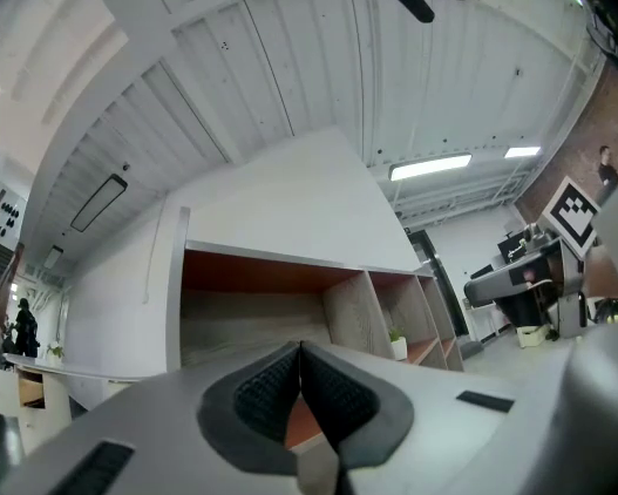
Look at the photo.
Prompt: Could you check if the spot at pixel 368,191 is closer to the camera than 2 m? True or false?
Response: True.

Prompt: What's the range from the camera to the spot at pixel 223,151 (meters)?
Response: The spot at pixel 223,151 sits about 1.550 m away.

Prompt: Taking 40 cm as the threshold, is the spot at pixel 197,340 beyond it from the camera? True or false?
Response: False.

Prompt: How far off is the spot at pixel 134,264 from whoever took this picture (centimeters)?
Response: 129.6 cm, roughly.

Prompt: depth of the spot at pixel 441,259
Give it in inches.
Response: About 132.4 in from the camera.

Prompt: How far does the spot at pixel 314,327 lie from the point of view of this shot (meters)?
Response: Around 0.361 m.

